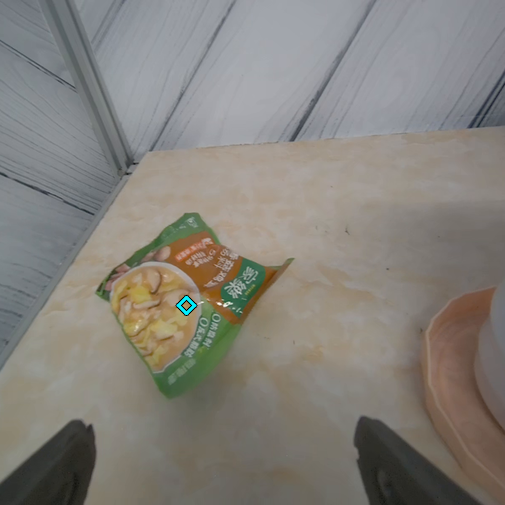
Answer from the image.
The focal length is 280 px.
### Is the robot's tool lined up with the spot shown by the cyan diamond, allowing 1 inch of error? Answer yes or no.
No.

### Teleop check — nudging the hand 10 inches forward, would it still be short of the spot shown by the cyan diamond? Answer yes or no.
No.

